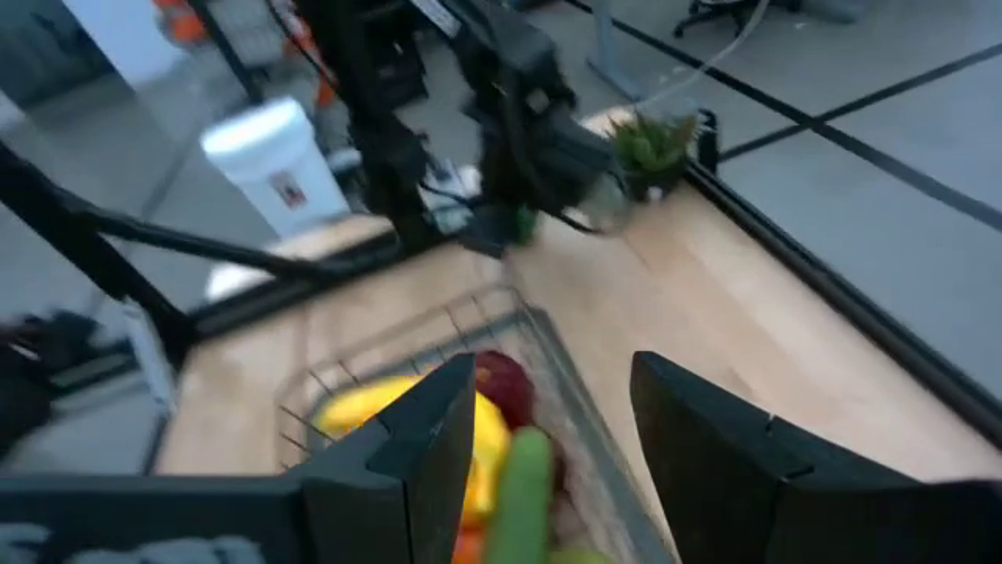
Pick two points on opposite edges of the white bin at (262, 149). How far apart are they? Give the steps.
Real size ≈ 36.7 cm
Edges: (239, 187), (318, 151)
Size in pixels = √((318 − 239)² + (187 − 151)²) = 87 px
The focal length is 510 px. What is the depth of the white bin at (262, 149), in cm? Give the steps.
Depth = focal length × real size ÷ size in pixels = 510 × 36.7 ÷ 87 = 215.1 cm
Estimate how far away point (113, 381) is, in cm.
71.7
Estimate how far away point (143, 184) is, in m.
3.62
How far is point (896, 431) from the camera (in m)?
0.38
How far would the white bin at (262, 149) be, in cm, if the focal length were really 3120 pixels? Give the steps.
Depth = focal length × real size ÷ size in pixels = 3120 × 36.7 ÷ 87 = 1316.1 cm
